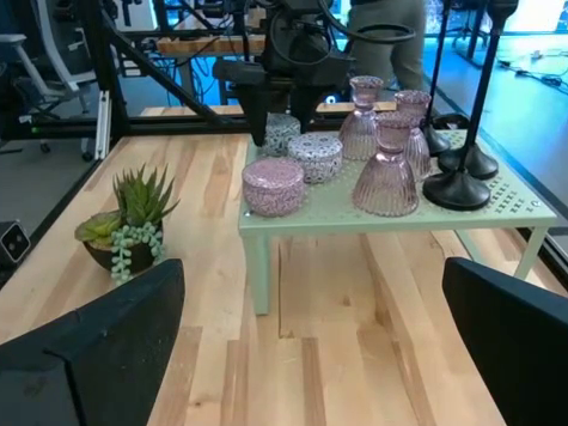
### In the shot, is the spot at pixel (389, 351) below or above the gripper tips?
below

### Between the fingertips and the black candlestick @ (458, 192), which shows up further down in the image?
the fingertips

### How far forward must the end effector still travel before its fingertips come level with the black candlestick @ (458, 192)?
28.6 centimeters

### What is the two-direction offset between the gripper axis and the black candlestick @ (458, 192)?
16.6 centimeters to the right / 6.2 centimeters down

